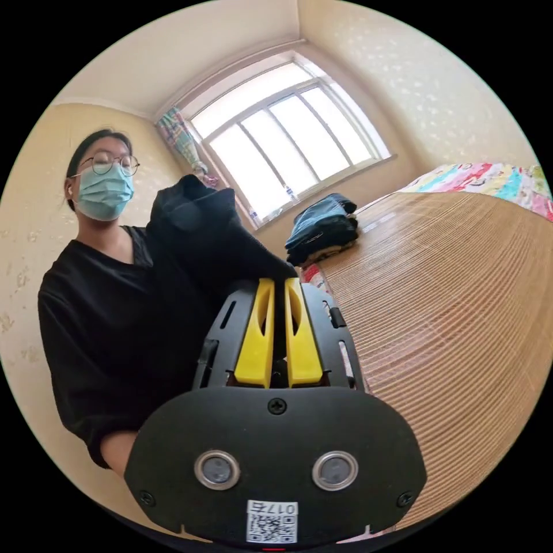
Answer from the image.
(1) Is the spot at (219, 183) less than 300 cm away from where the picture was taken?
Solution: Yes
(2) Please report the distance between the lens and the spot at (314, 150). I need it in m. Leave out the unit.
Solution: 1.777
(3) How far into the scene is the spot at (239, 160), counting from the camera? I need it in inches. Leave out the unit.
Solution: 75.1
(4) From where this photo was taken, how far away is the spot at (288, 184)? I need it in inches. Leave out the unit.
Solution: 79.5
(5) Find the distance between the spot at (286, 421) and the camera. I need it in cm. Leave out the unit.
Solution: 4.0
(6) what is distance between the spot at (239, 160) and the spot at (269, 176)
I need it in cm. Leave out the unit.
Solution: 51.9
